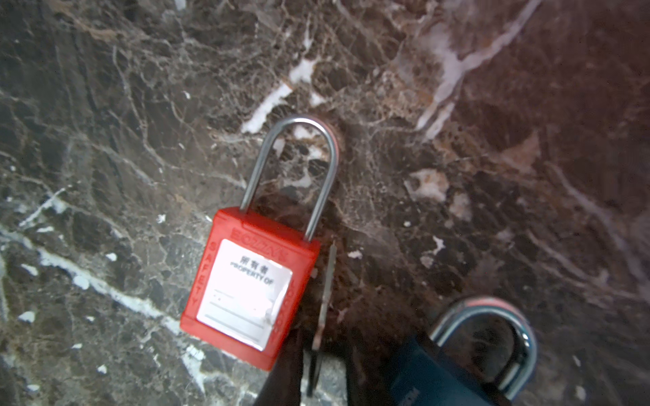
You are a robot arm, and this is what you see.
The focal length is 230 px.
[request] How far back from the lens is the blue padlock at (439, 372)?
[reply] I'd estimate 8.2 centimetres.
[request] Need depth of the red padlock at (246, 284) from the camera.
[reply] 8.1 centimetres or so.
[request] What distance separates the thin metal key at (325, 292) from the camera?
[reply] 9.6 centimetres, roughly.
